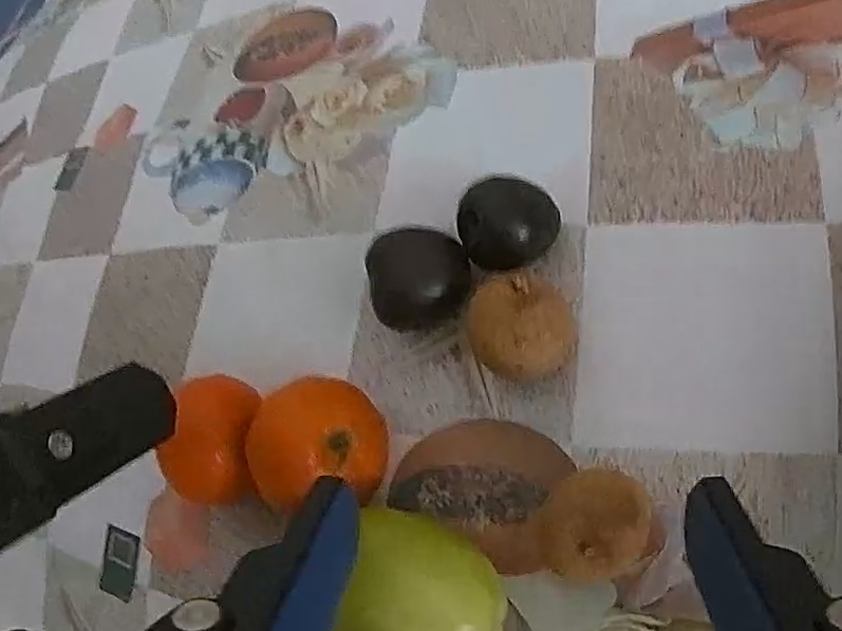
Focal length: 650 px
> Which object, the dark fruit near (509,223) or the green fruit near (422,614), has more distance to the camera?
The dark fruit.
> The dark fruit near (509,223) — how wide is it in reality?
26 mm.
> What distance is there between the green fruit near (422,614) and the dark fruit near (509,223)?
95 mm.
